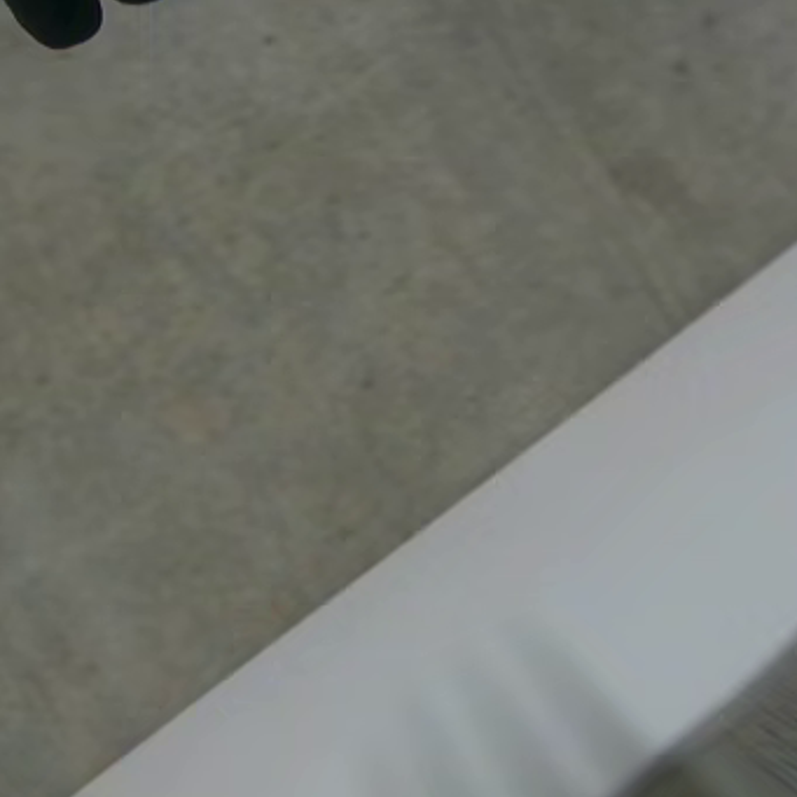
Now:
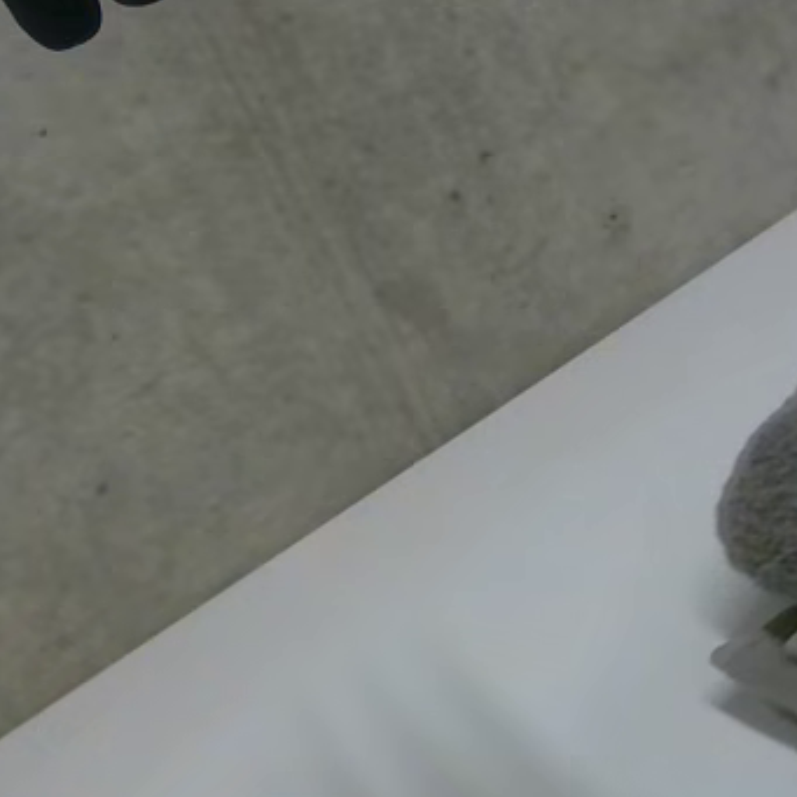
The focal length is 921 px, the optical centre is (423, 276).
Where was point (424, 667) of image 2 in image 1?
[761, 519]
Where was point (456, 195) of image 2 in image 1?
[683, 65]
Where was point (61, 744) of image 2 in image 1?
[367, 622]
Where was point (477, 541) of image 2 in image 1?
[775, 401]
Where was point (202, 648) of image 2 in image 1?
[487, 529]
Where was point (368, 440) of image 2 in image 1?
[615, 323]
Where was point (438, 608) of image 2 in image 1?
[754, 466]
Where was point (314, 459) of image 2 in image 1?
[564, 345]
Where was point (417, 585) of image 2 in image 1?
[718, 449]
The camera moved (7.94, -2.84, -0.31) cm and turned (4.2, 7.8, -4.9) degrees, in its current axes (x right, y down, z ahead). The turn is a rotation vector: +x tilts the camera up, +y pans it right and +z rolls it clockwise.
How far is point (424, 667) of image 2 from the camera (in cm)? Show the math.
In image 1: (761, 519)
Lens distortion: small
Corrected for the turn = (761, 519) rotated by (-4.2, -7.8, 4.9) degrees = (607, 605)
Parallax in x = 607 - 424 = 183 px
Pixels from centre = 607 - 423 = 184 px
Depth = (focal length * move right - pixels from centre * move ahead) / parallax = (921 * 7.94 - 184 * (-0.31)) / 183 = (7312.74 - (-57.04)) / 183 = 7369.78 / 183 = 40.3 cm
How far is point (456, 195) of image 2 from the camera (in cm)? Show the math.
In image 1: (683, 65)
Lens distortion: small
Corrected for the turn = (683, 65) rotated by (-4.2, -7.8, 4.9) degrees = (563, 157)
Parallax in x = 563 - 456 = 107 px
Pixels from centre = 563 - 423 = 140 px
Depth = (focal length * move right - pixels from centre * move ahead) / parallax = (921 * 7.94 - 140 * (-0.31)) / 107 = (7312.74 - (-43.4)) / 107 = 7356.14 / 107 = 68.7 cm
